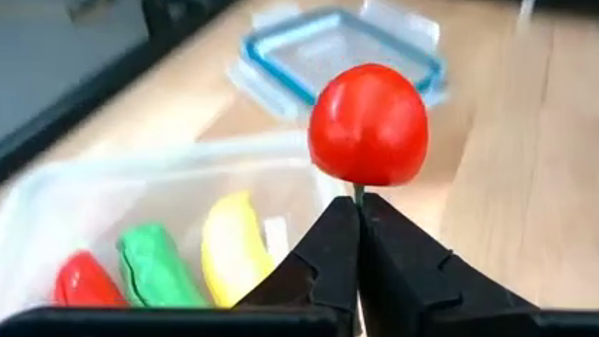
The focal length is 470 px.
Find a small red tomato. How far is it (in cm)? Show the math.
Pixel: (369, 118)
Edges: (368, 64), (368, 185)
Span in pixels = 185 - 64 = 121 px
Real span ~ 2.6 cm
Depth = focal length * real span / span in pixels = 470 * 2.6 / 121 = 10.1 cm
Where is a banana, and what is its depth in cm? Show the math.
Pixel: (238, 264)
Edges: (202, 260), (261, 239)
Span in pixels = sqrt((261 - 202)**2 + (260 - 239)**2) = 63 px
Real span ~ 3.1 cm
Depth = focal length * real span / span in pixels = 470 * 3.1 / 63 = 23.1 cm
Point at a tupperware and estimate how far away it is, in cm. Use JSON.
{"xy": [77, 200], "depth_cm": 27.2}
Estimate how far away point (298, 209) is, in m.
0.29
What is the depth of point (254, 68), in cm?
42.0
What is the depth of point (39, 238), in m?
0.26
